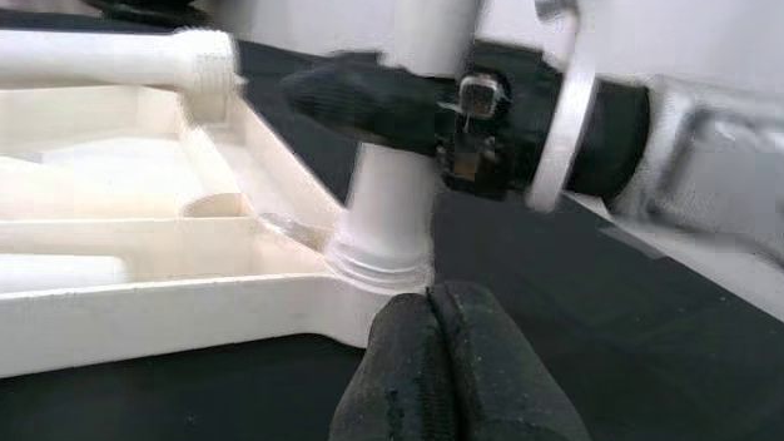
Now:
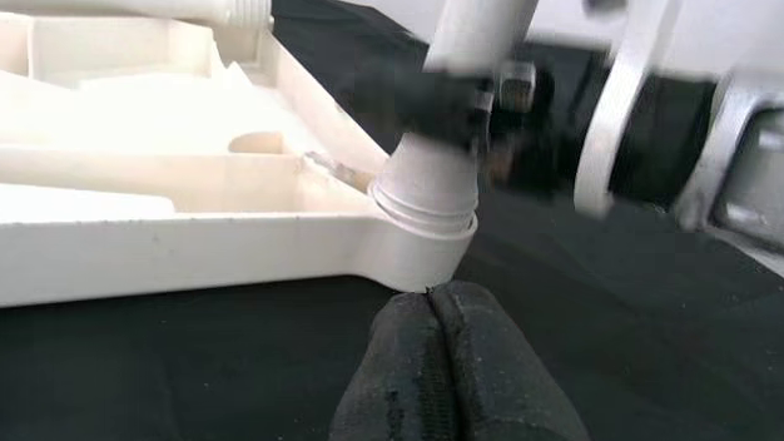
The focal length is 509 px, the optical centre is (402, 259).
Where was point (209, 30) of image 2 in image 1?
[177, 95]
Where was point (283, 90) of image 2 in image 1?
[251, 149]
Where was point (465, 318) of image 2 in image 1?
on the gripper
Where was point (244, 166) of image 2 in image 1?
[199, 230]
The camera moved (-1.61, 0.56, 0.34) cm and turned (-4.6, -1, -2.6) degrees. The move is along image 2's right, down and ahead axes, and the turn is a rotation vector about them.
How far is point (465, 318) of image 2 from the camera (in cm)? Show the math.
Same point in image 1: it moves with the camera, so can't triangulate
Depth by eye ~ 7.7 cm
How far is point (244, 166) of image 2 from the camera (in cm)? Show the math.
Same point in image 1: (199, 230)
Lens distortion: small
With the camera's turn undone = (199, 230) rotated by (4.6, 1, 2.6) degrees = (210, 180)
Parallax in x = 210 - 244 = -34 px
Pixels from centre = 210 - 402 = -192 px
Depth = (focal length * move right - pixels from centre * move ahead) / parallax = (509 * (-1.61) - (-192) * 0.34) / (-34) = (-819.49 - (-65.28)) / (-34) = -754.21 / (-34) = 22.2 cm
